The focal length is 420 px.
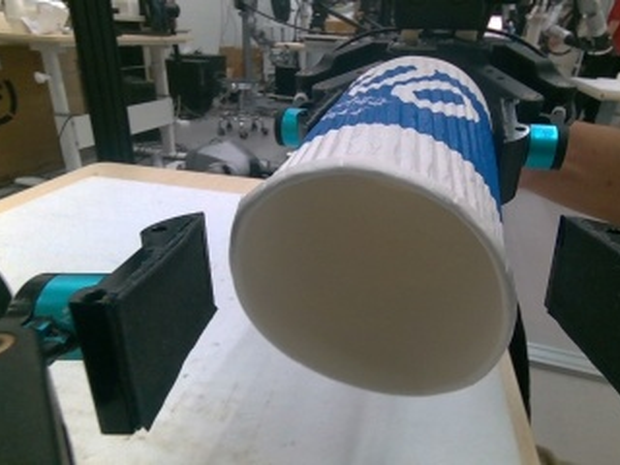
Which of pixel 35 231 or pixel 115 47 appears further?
pixel 115 47

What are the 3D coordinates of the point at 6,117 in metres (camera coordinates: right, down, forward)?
(-1.502, -0.574, 2.197)

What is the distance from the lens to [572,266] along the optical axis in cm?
8.7

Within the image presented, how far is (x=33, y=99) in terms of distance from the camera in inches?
89.66

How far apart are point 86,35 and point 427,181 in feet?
4.57

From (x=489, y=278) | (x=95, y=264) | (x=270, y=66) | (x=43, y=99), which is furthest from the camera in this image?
(x=270, y=66)

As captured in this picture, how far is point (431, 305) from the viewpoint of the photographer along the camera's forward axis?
91 mm

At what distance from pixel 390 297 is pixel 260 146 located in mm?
3197

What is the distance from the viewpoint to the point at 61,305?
0.08 metres

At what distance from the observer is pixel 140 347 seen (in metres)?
0.07

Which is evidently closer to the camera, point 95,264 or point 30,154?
point 95,264

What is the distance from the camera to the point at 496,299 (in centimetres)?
8.4

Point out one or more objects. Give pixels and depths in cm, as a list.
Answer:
- cup [376,262]: 9.0 cm

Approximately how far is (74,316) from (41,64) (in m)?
2.71

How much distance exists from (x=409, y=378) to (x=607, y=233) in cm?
5.5

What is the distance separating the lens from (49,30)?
1924 mm

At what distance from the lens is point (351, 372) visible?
0.11 metres

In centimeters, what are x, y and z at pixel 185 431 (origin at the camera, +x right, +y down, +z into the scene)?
(-6.7, 10.7, 23.1)
